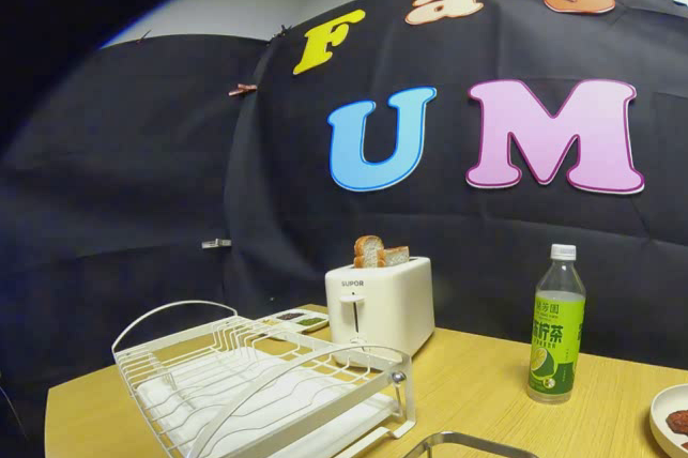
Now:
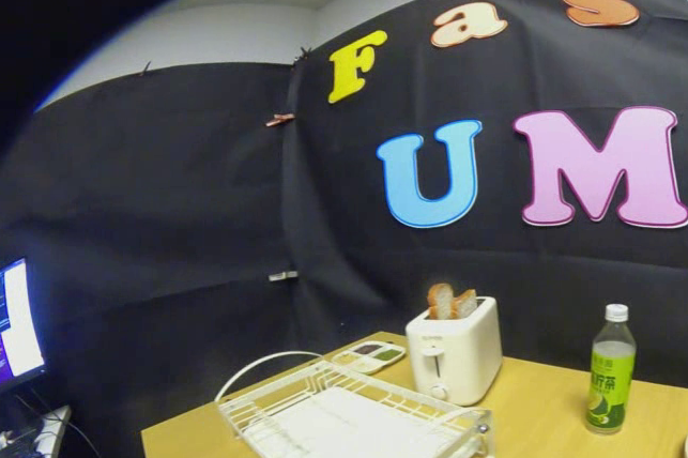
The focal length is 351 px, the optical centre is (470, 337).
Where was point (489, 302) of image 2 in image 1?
[423, 260]
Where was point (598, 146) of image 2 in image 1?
[553, 112]
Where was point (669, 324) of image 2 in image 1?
[619, 295]
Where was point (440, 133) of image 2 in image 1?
[393, 99]
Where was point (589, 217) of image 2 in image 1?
[536, 180]
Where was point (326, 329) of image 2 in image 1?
[254, 300]
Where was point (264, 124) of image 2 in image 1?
[227, 93]
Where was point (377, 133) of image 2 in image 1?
[332, 100]
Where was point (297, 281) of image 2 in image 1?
[230, 251]
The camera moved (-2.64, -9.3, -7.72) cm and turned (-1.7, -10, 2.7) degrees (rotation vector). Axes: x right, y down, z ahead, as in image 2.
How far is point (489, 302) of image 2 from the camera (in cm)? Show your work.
In image 1: (423, 260)
Lens distortion: too large to triangulate
Estimated depth ≈ 67.4 cm
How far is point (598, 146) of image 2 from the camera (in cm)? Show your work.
In image 1: (553, 112)
Lens distortion: too large to triangulate
Estimated depth ≈ 56.8 cm
